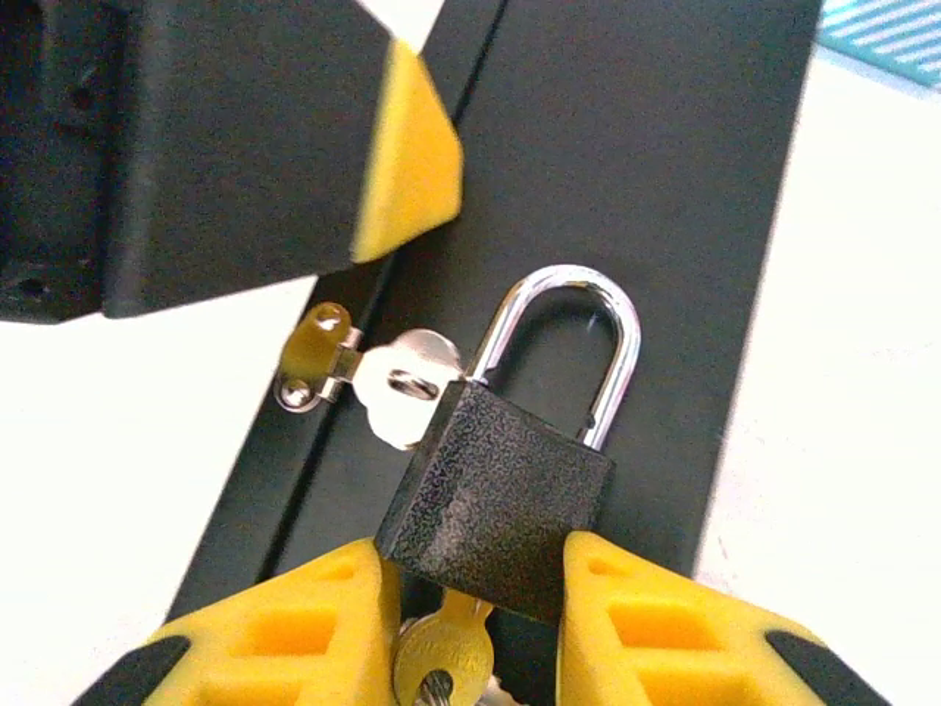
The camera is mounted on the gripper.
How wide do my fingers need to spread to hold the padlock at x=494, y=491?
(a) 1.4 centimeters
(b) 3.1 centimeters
b
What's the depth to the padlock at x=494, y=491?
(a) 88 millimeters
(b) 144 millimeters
a
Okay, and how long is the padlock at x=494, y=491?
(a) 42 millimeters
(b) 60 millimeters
b
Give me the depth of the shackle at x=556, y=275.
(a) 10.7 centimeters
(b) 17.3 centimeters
a
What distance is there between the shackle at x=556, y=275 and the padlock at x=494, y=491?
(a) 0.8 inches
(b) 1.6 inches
b
